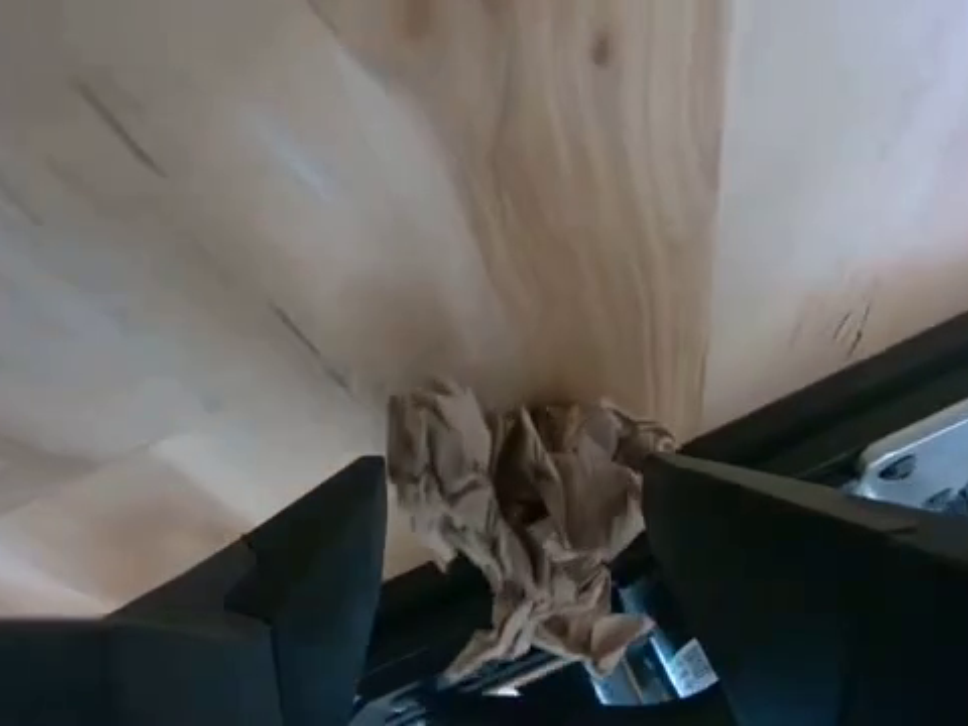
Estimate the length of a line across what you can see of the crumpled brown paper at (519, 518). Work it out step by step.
True span ≈ 4.8 cm
Edge pixels: (501, 661), (534, 405)
Span in pixels = √((534 - 501)² + (661 - 405)²) = 258 px
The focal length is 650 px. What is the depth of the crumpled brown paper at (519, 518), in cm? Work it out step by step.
Distance = focal length × true span / span in pixels = 650 × 4.8 / 258 = 12.1 cm
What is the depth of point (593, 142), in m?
0.090
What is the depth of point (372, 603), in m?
0.096
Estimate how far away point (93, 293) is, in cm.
8.1
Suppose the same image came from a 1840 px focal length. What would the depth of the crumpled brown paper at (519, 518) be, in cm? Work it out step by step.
Distance = focal length × true span / span in pixels = 1840 × 4.8 / 258 = 34.2 cm
